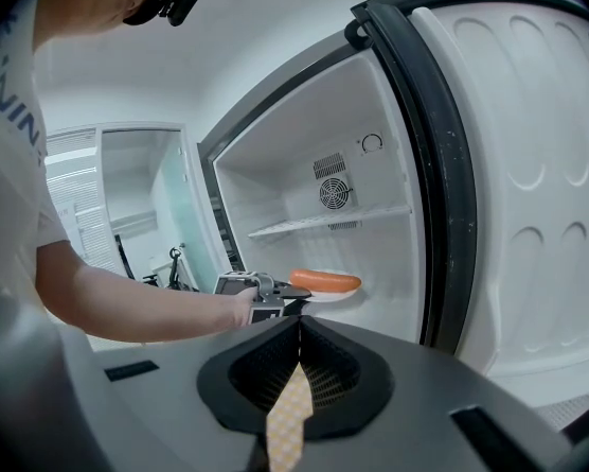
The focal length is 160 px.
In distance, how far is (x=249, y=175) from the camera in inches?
16.08

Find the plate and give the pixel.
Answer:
(331,296)

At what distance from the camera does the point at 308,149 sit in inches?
15.10

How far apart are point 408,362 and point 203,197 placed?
1.931 metres

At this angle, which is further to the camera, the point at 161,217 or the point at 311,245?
the point at 161,217

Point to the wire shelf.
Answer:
(295,225)

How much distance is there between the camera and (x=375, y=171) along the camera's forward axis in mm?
322

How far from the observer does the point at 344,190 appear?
1.238ft

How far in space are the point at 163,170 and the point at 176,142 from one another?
59.8cm

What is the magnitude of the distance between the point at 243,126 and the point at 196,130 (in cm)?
195.7

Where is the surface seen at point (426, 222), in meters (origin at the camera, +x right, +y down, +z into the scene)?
(0.135, -0.015, 0.136)

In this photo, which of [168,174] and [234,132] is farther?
[168,174]

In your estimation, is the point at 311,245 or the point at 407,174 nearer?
the point at 407,174

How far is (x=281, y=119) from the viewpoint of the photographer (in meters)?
0.227

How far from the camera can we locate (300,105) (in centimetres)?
19.9

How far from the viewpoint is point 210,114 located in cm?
137.2

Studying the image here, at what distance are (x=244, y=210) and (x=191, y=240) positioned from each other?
73.75 inches

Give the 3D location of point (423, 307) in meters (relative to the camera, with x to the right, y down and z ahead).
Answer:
(0.161, 0.088, 0.156)

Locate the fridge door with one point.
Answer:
(523, 186)

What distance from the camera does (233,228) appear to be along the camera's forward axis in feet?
1.208
